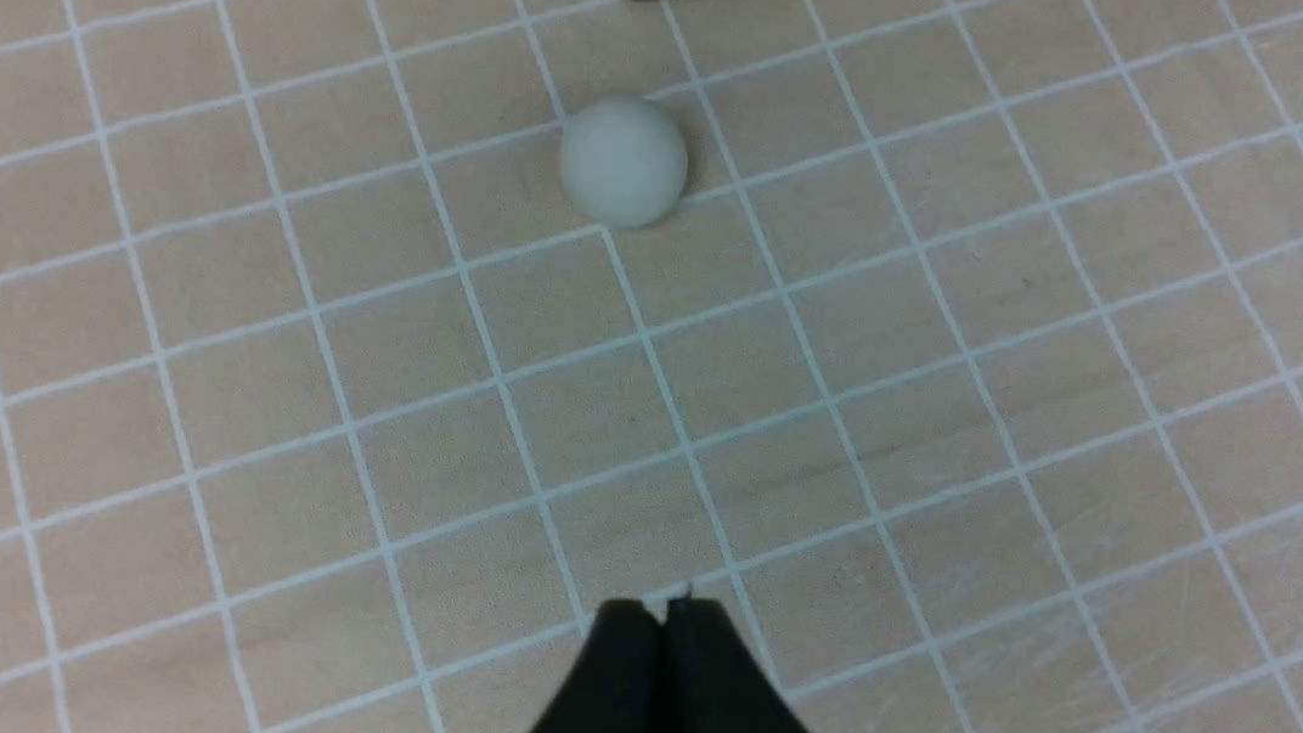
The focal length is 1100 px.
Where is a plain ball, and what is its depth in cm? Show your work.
Position in the image: (624, 144)
Endpoints: (624, 96), (624, 227)
Apparent size = 227 - 96 = 131 px
Actual size ≈ 3.9 cm
Depth = focal length * actual size / apparent size = 1100 * 3.9 / 131 = 32.7 cm
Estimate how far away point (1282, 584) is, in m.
0.34
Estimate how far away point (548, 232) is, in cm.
35.4
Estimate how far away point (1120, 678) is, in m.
0.33
